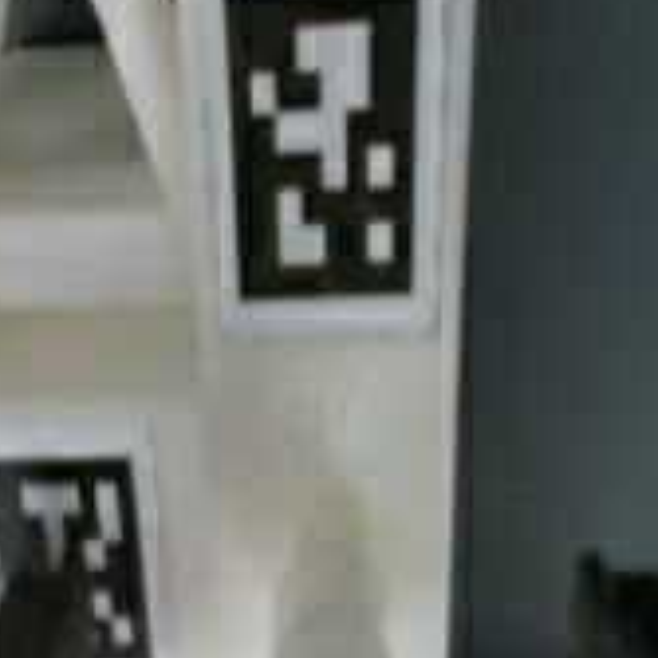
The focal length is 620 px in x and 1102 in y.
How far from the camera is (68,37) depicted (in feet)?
0.530

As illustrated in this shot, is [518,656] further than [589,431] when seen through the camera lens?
Yes

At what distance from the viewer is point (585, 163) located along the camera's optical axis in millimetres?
174

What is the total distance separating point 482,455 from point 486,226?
1.72 inches

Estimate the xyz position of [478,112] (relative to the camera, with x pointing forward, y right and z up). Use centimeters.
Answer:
(17.0, 4.0, 3.3)

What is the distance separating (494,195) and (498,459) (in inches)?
1.98

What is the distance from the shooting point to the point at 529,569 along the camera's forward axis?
0.692ft

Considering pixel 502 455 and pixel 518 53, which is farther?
pixel 502 455

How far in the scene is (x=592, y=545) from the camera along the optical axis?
0.682 feet

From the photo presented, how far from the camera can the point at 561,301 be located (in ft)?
0.607

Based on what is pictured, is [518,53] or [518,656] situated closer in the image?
[518,53]

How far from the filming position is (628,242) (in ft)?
0.590

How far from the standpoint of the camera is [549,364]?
19.0cm

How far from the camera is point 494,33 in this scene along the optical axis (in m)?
0.164

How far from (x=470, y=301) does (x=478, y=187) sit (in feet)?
0.066

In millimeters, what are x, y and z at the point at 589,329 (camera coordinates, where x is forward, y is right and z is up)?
(187, 76, 0)

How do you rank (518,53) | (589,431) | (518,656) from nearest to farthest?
1. (518,53)
2. (589,431)
3. (518,656)

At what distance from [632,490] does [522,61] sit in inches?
3.46

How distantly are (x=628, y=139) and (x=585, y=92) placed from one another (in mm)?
15

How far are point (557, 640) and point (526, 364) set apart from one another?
2.47 inches

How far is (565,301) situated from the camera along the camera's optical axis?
18.5cm

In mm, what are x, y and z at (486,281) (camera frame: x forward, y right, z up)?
(183, 46, 8)

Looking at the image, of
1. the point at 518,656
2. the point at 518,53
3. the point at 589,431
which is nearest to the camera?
the point at 518,53
